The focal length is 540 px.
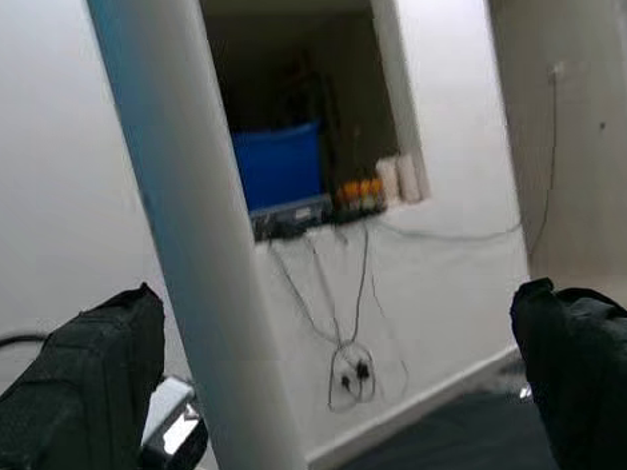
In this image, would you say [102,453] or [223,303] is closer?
[102,453]

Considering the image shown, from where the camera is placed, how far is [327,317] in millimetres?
1599

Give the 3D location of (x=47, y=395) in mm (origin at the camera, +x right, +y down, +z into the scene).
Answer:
(-34, 20, 66)

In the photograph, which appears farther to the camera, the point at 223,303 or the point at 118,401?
the point at 223,303

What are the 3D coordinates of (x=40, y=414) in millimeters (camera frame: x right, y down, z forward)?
(-33, 22, 63)

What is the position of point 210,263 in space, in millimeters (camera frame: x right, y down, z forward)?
(-23, 6, 121)

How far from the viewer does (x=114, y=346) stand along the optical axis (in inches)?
3.12

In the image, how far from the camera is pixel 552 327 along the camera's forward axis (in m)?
0.088

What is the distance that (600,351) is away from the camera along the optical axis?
7.6 centimetres

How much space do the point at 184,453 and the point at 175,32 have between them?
0.195 meters

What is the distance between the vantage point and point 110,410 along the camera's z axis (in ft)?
0.244

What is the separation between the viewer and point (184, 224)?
0.392 feet

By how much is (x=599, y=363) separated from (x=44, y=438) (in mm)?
72

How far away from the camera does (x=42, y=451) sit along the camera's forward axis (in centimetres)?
5.9

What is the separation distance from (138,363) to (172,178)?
4.5 centimetres

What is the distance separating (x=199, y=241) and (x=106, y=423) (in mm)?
53

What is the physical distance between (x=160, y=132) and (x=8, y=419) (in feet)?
0.229

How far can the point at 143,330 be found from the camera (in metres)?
0.093

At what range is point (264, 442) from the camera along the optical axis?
0.127 metres
